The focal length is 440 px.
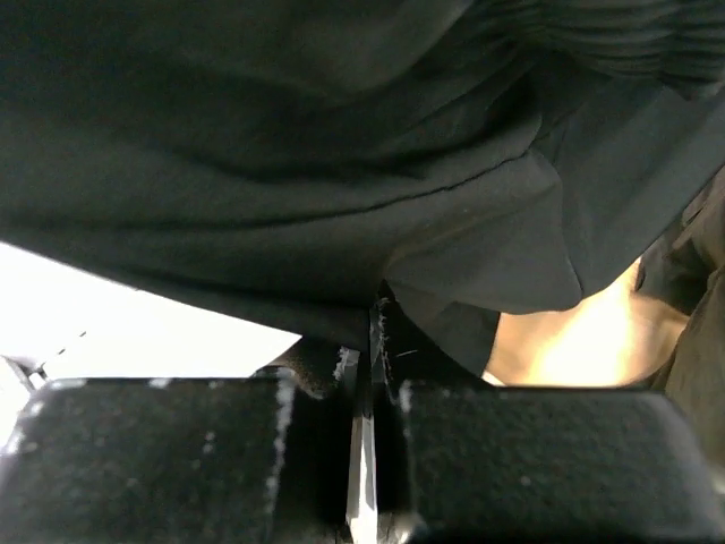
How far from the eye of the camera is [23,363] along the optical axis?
50.9 cm

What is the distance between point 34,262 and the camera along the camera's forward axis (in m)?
0.464

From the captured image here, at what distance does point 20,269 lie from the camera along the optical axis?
456 millimetres

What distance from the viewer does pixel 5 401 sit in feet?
1.573

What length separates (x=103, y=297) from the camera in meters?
0.542

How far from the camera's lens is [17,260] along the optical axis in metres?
0.451

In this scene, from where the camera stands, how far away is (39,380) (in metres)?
0.508

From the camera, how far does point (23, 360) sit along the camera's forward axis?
1.665ft
